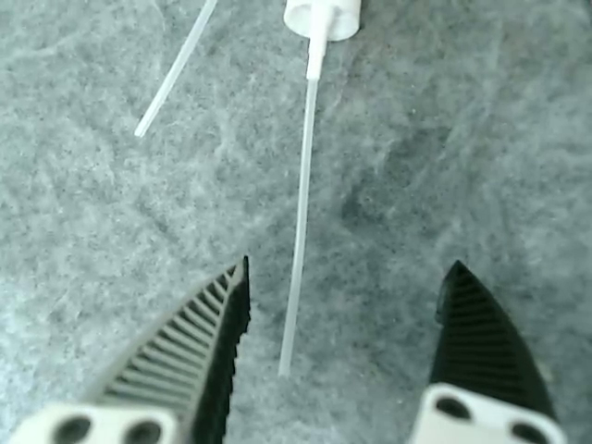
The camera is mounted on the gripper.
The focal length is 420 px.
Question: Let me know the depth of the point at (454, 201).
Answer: roughly 4.9 inches

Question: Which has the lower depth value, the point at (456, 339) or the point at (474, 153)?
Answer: the point at (456, 339)

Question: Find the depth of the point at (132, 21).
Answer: roughly 5.6 inches

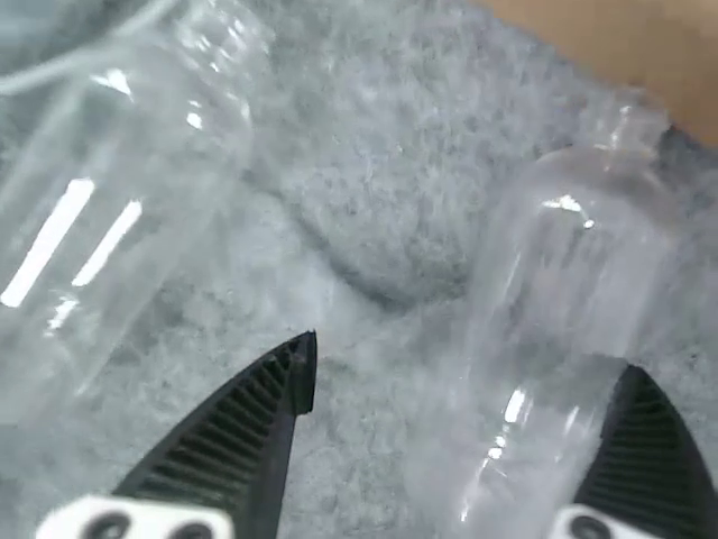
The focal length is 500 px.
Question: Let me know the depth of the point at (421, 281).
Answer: roughly 5.8 inches

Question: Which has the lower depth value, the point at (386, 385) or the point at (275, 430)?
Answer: the point at (275, 430)

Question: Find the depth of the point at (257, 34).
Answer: roughly 5.3 inches

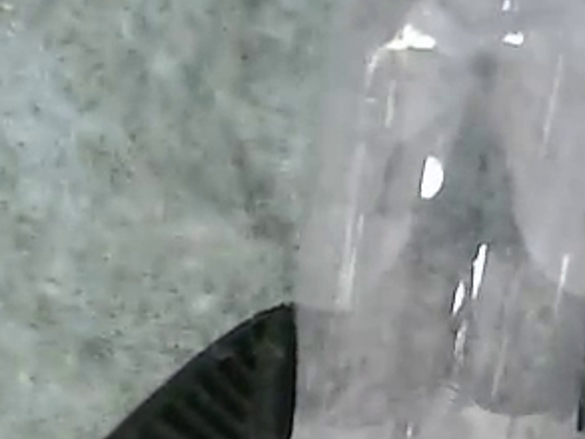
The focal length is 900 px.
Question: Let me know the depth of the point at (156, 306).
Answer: roughly 5.9 inches

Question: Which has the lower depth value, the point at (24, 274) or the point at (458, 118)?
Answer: the point at (458, 118)

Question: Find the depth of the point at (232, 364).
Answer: roughly 4.8 inches

